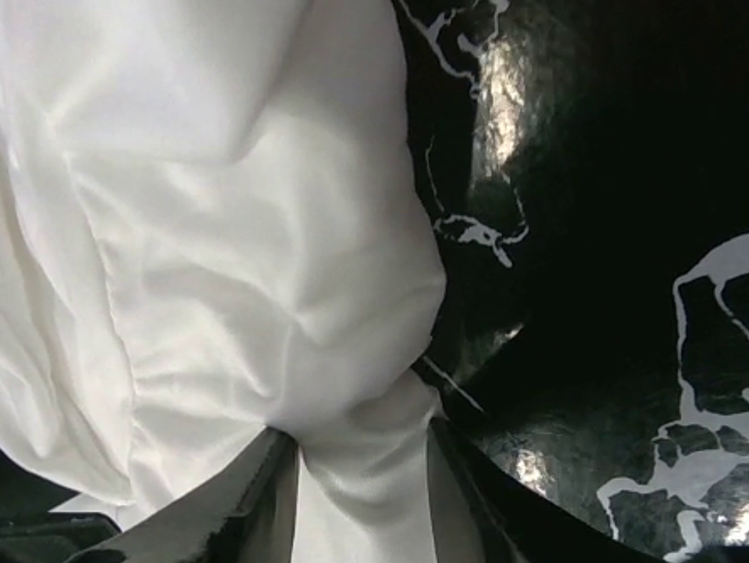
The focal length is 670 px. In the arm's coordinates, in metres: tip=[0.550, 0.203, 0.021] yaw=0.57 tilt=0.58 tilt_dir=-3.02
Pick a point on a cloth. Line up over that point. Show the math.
Cloth: pixel (116, 161)
Spot straight below the gripper: (361, 429)
Offset right in the image ≈ -0.051 m
Offset up in the image ≈ 0.056 m
Image right, in the arm's axes = (cos(yaw), sin(yaw)) = (cos(0.57), sin(0.57)) = (0.842, 0.540)
Image up, in the arm's axes = (-sin(yaw), cos(yaw)) = (-0.540, 0.842)
Move = offset right × image right + offset up × image up = -0.051 × (0.842, 0.540) + 0.056 × (-0.540, 0.842) = (-0.073, 0.020) m
New position = tip + move = (0.550, 0.203) + (-0.073, 0.020) = (0.477, 0.223) m
Distance to move = √((-0.073)² + 0.020²) = 0.076 m
Lined up before moving (within 0.02 m)? 0.076 ≥ 0.02, so no
